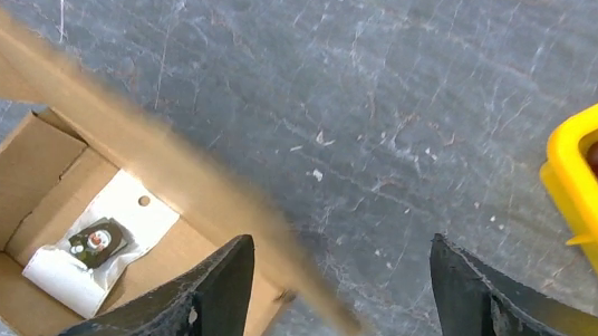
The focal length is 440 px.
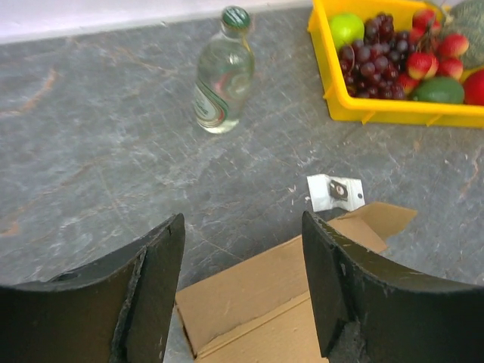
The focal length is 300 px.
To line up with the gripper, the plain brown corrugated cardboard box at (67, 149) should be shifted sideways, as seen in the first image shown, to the right.
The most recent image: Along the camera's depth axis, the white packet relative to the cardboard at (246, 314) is farther.
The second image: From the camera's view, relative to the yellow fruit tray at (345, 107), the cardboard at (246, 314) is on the left.
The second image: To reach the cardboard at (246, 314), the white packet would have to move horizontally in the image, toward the left.
